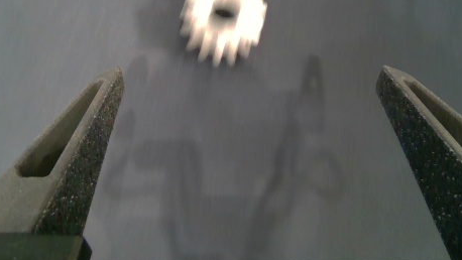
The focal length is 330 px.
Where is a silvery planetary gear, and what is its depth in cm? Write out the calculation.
Pixel: (226, 6)
Edges: (184, 3), (262, 24)
Apparent span = sqrt((262 - 184)^2 + (24 - 3)^2) = 81 px
Real span: about 4.3 cm
Depth = focal length * real span / apparent span = 330 * 4.3 / 81 = 17.5 cm
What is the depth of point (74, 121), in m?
0.095
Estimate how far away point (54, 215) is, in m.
0.072
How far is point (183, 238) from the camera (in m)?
0.226
